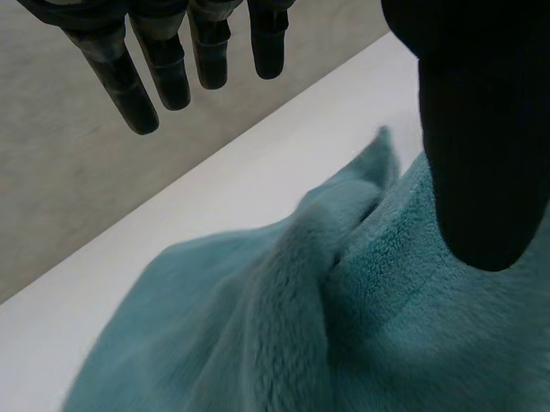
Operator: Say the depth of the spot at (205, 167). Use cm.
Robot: 64.6 cm.
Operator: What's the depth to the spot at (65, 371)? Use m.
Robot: 0.375 m.
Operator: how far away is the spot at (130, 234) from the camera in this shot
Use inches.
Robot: 21.8 in.
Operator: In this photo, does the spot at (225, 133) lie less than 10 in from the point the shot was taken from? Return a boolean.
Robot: False
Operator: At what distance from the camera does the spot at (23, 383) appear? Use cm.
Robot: 37.9 cm.
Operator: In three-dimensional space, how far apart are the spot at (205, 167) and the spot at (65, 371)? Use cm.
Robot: 37.9 cm.
